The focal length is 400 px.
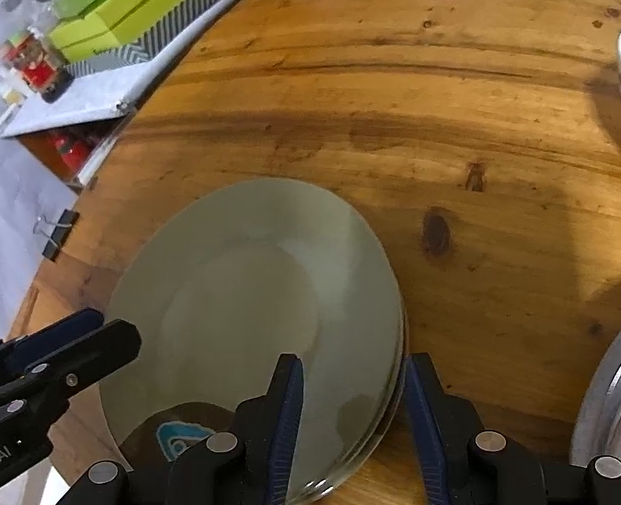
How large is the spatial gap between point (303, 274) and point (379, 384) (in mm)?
54

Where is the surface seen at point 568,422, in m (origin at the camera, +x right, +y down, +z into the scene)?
(0.098, 0.066, 0.120)

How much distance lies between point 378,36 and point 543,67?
0.14 m

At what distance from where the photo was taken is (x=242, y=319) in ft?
0.52

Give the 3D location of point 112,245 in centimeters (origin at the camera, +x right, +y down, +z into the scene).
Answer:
(-15.1, -0.6, 27.8)

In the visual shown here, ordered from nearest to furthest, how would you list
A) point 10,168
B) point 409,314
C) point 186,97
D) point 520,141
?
point 409,314, point 520,141, point 186,97, point 10,168

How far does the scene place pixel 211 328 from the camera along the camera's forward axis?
0.16 m

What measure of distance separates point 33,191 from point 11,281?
262 millimetres

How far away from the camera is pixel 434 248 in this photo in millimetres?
179

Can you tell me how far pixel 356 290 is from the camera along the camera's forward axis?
0.14m

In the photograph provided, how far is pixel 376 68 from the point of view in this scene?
0.865 ft

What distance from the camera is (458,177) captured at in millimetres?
193

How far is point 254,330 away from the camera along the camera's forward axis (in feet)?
0.51

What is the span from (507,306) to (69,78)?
2.526ft

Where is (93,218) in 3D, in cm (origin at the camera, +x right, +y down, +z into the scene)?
(-18.8, -3.0, 30.8)

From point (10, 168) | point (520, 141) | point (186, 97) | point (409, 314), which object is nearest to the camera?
point (409, 314)

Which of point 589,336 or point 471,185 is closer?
point 589,336

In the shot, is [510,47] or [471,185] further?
[510,47]

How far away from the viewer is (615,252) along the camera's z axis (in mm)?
142

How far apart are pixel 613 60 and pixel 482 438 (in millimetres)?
272

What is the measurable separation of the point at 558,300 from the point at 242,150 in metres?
0.22

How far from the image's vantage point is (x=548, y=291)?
0.486ft

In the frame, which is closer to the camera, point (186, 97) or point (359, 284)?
point (359, 284)
